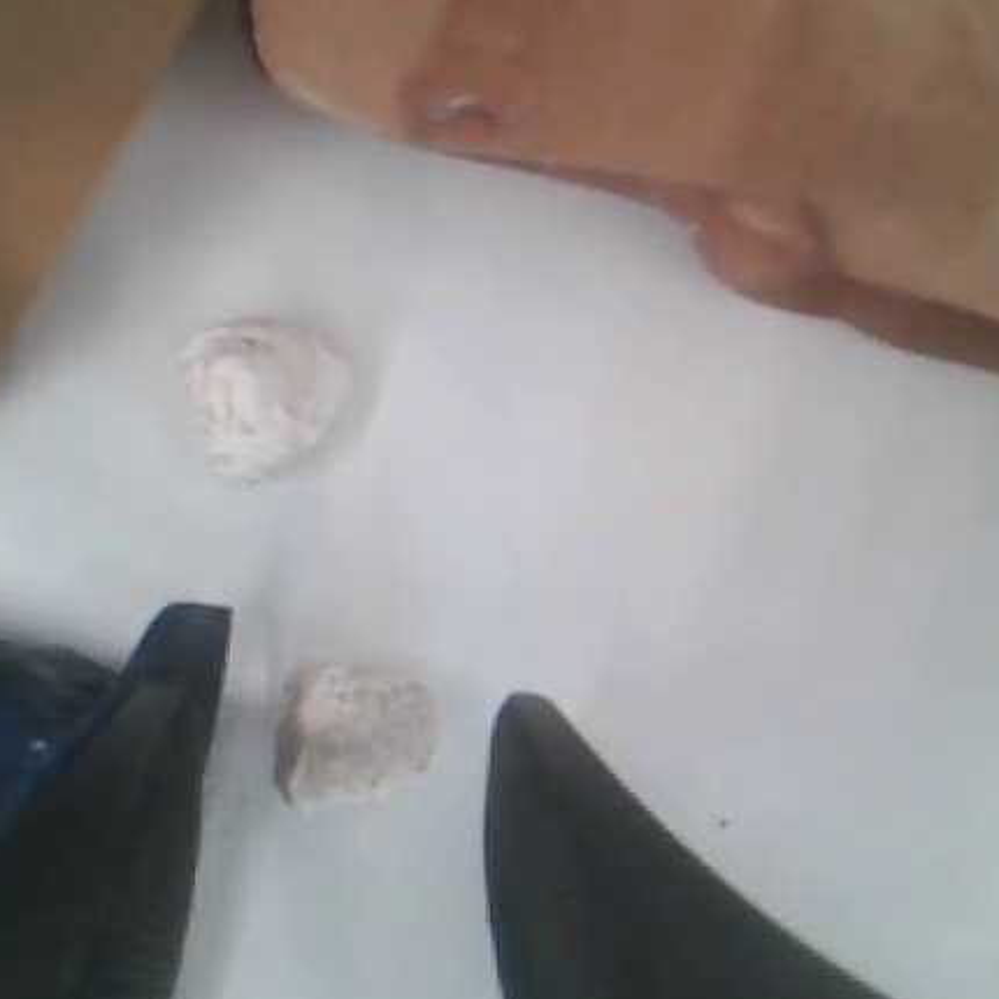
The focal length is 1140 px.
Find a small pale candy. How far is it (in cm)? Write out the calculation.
Position in the image: (361, 723)
Endpoints: (279, 738), (435, 738)
Size in the image = 435 - 279 = 156 px
True size ~ 1.9 cm
Depth = focal length * true size / size in the image = 1140 * 1.9 / 156 = 13.9 cm
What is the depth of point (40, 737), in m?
0.13
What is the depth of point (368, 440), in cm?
14.6
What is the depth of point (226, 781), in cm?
14.4
